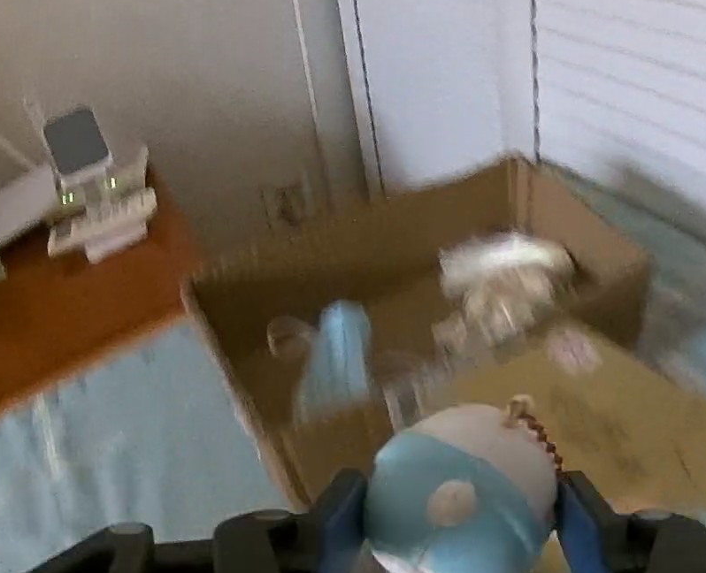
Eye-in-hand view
At what distance from the camera does the surface at (520, 42) appear?
=> 0.545 meters
Which object, the surface at (250, 353) or the surface at (320, 372), has more distance to the camera?
=> the surface at (250, 353)
Let me check the distance from the surface at (250, 353) to the surface at (13, 468).
=> 0.177 meters
Compute the norm of the vector from the surface at (320, 372) to the surface at (480, 328).
=> 0.087 meters
